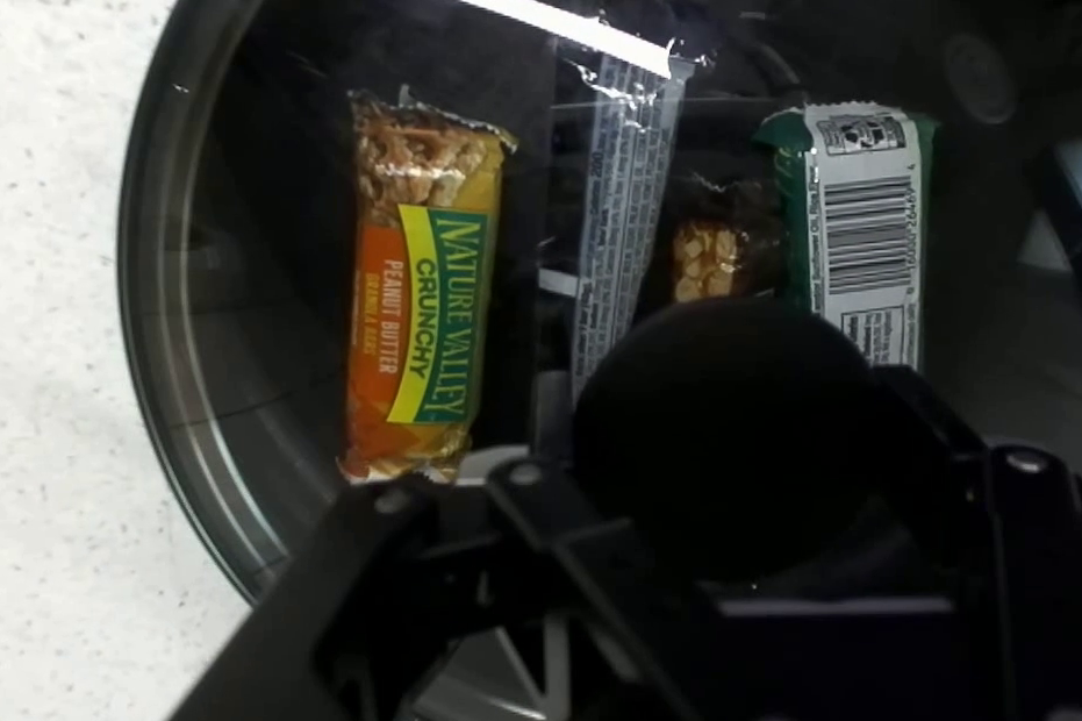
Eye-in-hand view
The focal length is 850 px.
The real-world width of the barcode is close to 2.6cm.
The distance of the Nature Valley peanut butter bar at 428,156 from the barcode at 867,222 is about 12.7cm.
